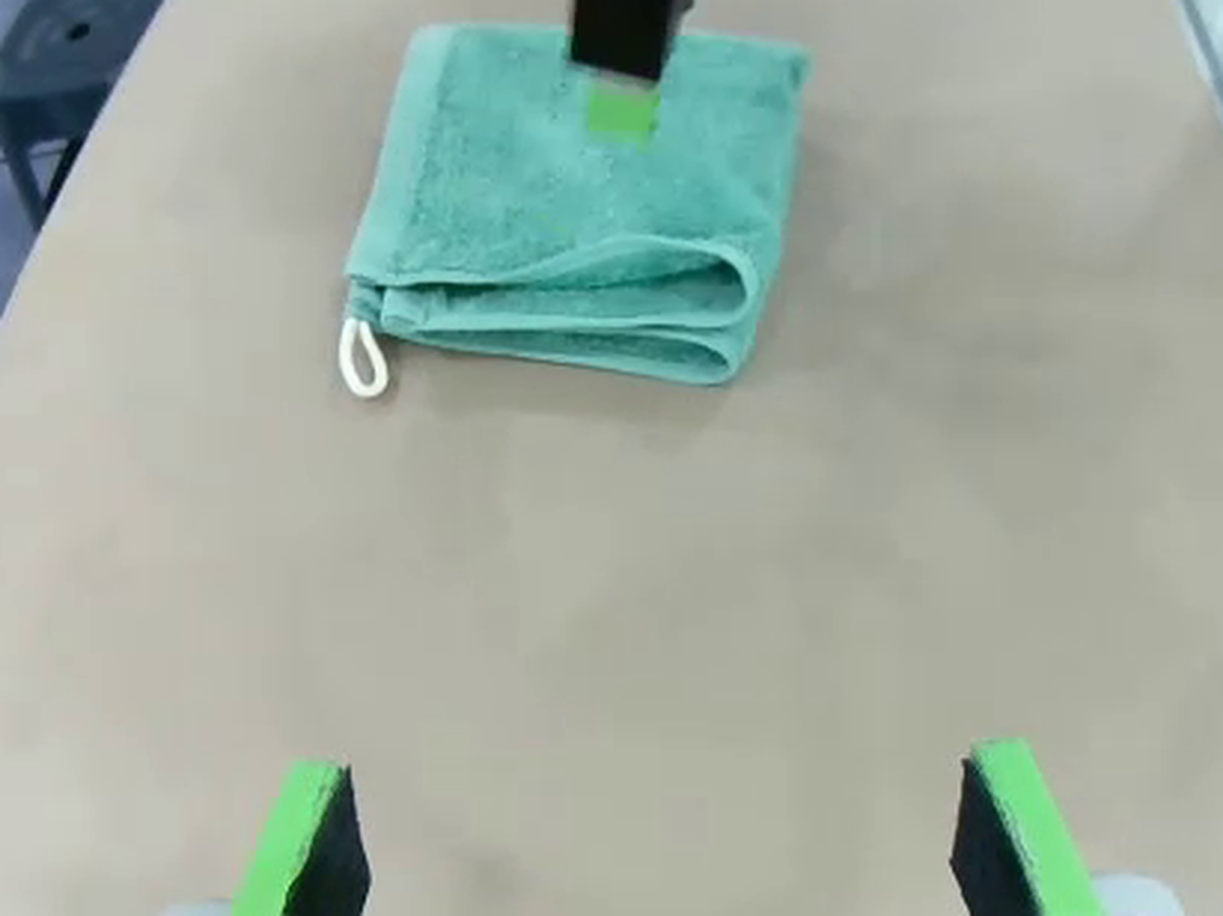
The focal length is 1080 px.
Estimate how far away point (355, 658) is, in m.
0.370
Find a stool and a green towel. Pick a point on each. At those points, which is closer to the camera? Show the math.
Stool: at (69, 46), depth ≈ 123.3 cm
Green towel: at (525, 233), depth ≈ 43.0 cm
Comparison: 43.0 < 123.3
Closer to the camera: green towel
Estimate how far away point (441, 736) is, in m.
0.358
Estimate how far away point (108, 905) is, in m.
0.326
